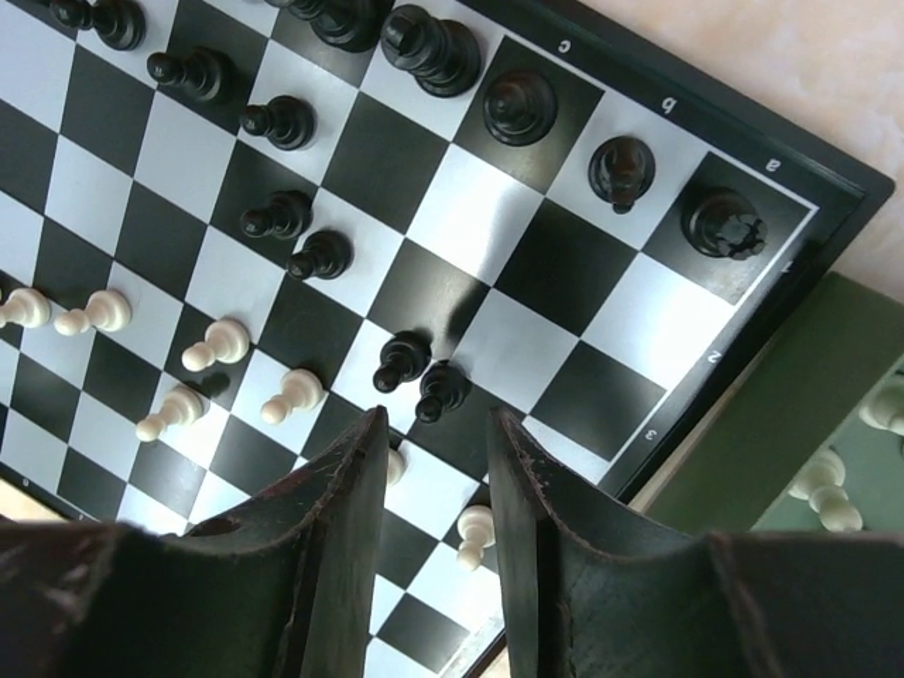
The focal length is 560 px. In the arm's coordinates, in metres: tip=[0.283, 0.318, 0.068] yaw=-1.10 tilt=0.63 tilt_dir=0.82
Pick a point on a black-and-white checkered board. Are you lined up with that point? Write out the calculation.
Black-and-white checkered board: pixel (575, 310)
Spot straight below the gripper: (465, 375)
Gap right in the image ≈ 0.033 m
Gap up in the image ≈ 0.023 m
Image right, in the arm's axes = (cos(yaw), sin(yaw)) = (cos(-1.10), sin(-1.10)) = (0.454, -0.891)
Image up, in the arm's axes = (-sin(yaw), cos(yaw)) = (0.891, 0.454)
Move = gap right × image right + gap up × image up = 0.033 × (0.454, -0.891) + 0.023 × (0.891, 0.454) = (0.035, -0.019) m
New position = tip + move = (0.283, 0.318) + (0.035, -0.019) = (0.318, 0.299) m
Distance to move = √(0.035² + (-0.019)²) = 0.040 m
Lined up (within 0.02 m)? 0.040 ≥ 0.02, so no
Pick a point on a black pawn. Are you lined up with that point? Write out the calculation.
Black pawn: pixel (117, 36)
Spot straight below the gripper: (465, 375)
Gap right in the image ≈ -0.109 m
Gap up in the image ≈ 0.103 m
Image right, in the arm's axes = (cos(yaw), sin(yaw)) = (cos(-1.10), sin(-1.10)) = (0.454, -0.891)
Image up, in the arm's axes = (-sin(yaw), cos(yaw)) = (0.891, 0.454)
Move = gap right × image right + gap up × image up = -0.109 × (0.454, -0.891) + 0.103 × (0.891, 0.454) = (0.042, 0.144) m
New position = tip + move = (0.283, 0.318) + (0.042, 0.144) = (0.325, 0.462) m
Distance to move = √(0.042² + 0.144²) = 0.150 m
Lined up (within 0.02 m)? 0.150 ≥ 0.02, so no
